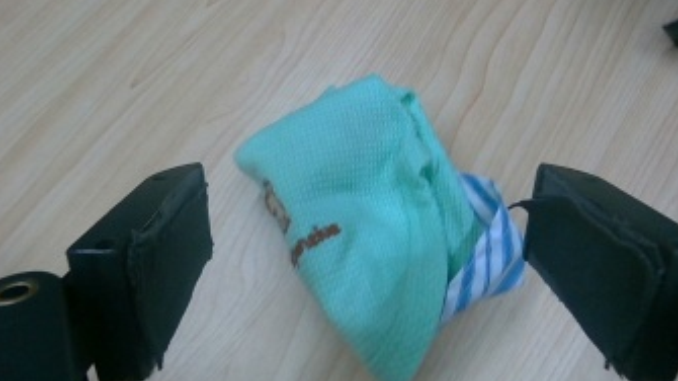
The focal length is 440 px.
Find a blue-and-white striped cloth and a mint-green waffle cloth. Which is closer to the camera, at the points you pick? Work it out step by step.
Blue-and-white striped cloth: pixel (488, 274), depth ~ 16.4 cm
Mint-green waffle cloth: pixel (349, 165), depth ~ 19.7 cm
Compare the depths: 16.4 < 19.7
Closer: blue-and-white striped cloth
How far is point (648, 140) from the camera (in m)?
0.221
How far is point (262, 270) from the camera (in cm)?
22.2
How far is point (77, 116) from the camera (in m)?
0.276
